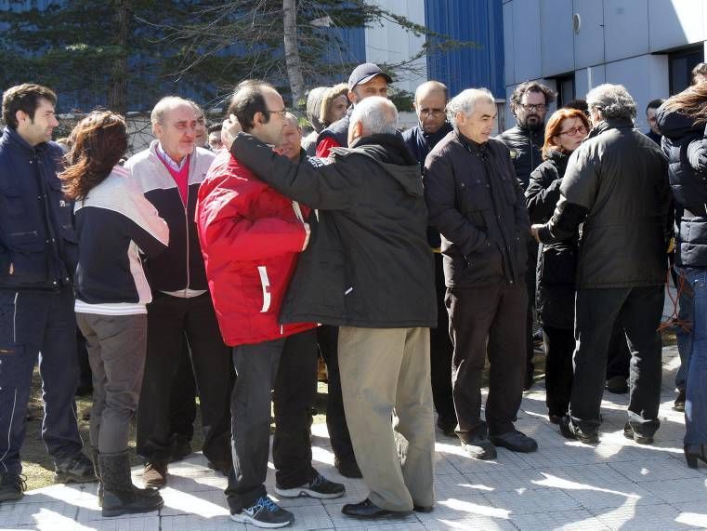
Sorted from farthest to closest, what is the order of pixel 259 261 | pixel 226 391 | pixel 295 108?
pixel 295 108, pixel 226 391, pixel 259 261

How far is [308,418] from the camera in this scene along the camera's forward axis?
4970 millimetres

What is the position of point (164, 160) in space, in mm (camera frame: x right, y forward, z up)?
(-993, 4851, 553)

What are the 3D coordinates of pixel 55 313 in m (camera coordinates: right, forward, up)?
(-1.62, 5.01, -0.26)

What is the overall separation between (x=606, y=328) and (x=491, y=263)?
0.84 meters

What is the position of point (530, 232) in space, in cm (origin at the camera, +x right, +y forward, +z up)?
(107, 554, 20)

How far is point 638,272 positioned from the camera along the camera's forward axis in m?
5.18

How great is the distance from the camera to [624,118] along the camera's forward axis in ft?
17.2

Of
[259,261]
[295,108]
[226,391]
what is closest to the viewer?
[259,261]

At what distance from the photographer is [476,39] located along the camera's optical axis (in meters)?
16.8

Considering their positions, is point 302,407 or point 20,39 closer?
point 302,407

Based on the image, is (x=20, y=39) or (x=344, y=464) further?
(x=20, y=39)

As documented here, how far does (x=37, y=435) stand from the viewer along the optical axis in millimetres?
6039

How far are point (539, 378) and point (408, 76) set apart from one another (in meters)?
8.75

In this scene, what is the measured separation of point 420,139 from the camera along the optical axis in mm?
5682

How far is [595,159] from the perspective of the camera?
17.0 feet

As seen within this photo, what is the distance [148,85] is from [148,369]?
10671 mm

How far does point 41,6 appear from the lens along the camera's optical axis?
15636mm

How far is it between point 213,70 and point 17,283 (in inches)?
399

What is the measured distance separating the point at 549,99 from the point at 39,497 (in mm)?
4352

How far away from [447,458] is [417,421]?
3.00ft

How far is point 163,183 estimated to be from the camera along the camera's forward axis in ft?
15.8

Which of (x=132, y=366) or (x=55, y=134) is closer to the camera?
(x=132, y=366)
